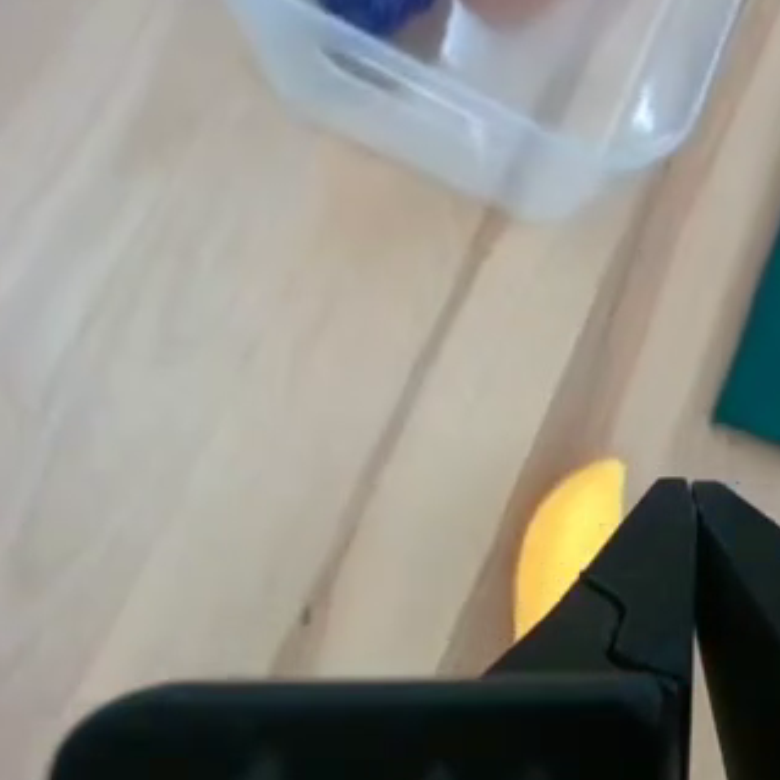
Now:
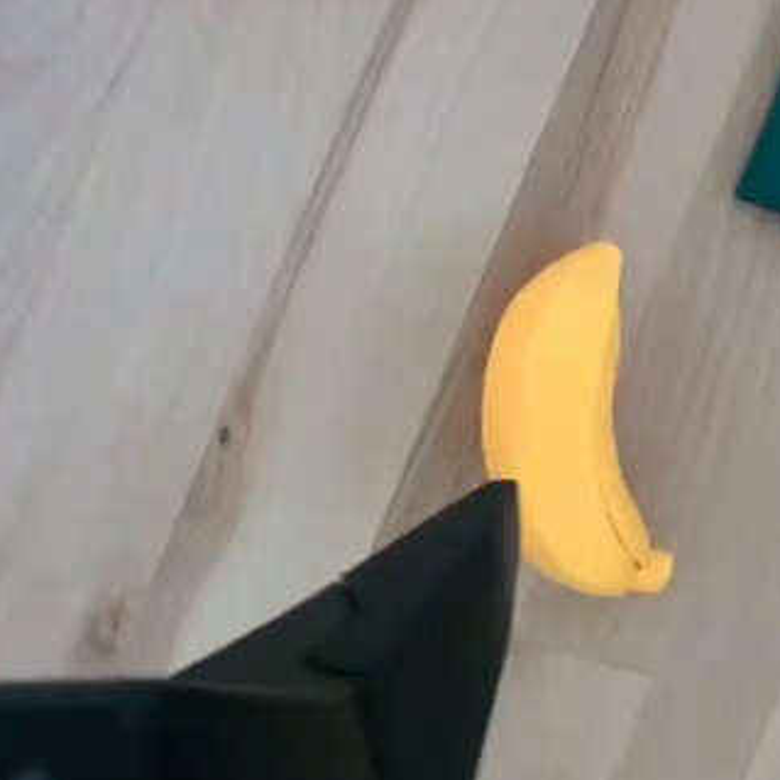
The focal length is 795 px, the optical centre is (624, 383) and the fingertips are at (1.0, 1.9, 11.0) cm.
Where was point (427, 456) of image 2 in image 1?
[467, 636]
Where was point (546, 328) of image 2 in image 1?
[566, 527]
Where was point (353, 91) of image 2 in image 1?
[420, 351]
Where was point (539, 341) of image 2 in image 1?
[560, 537]
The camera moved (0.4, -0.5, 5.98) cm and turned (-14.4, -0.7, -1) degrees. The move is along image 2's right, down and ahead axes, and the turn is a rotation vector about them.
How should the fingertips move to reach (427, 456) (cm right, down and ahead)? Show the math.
Same point in image 1: (467, 636)
Lens distortion: small
Corrected for the turn = (467, 636) rotated by (14.4, 0.7, 1) degrees = (481, 425)
Shift in x = 481 - 427 = 54 px
Pixels from centre = 481 - 624 = -143 px
Depth = (focal length * move right - pixels from centre * move ahead) / shift = (795 * 0.4 - (-143) * 5.98) / 54 = (318 - (-855.14)) / 54 = 1173.14 / 54 = 21.7 cm
Right of the camera = (x - centre x) * depth / focal length = (427 - 624) * 21.7 / 795 = -5.4 cm
Down from the camera = (y - centre y) * depth / focal length = (456 - 383) * 21.7 / 795 = 2.0 cm
From the fingertips = (right, down, depth) - fingertips = (-5.4, 2.0, 21.7) - (1.0, 1.9, 11.0) = (-6.4, 0.1, 10.7) cm
Would closing now pinch that exact spot? no
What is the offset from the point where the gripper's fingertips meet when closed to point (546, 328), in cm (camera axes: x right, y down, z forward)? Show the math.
Same point in image 1: (566, 527)
Lens distortion: small
Corrected for the turn = (566, 527) rotated by (14.4, 0.7, 1) degrees = (576, 325)
Shift in x = 576 - 546 = 30 px
Pixels from centre = 576 - 624 = -48 px
Depth = (focal length * move right - pixels from centre * move ahead) / shift = (795 * 0.4 - (-48) * 5.98) / 30 = (318 - (-287.04)) / 30 = 605.04 / 30 = 20.2 cm
Right of the camera = (x - centre x) * depth / focal length = (546 - 624) * 20.2 / 795 = -2.0 cm
Down from the camera = (y - centre y) * depth / focal length = (328 - 383) * 20.2 / 795 = -1.4 cm
From the fingertips = (right, down, depth) - fingertips = (-2.0, -1.4, 20.2) - (1.0, 1.9, 11.0) = (-3.0, -3.3, 9.2) cm
Would closing now pinch that exact spot? no
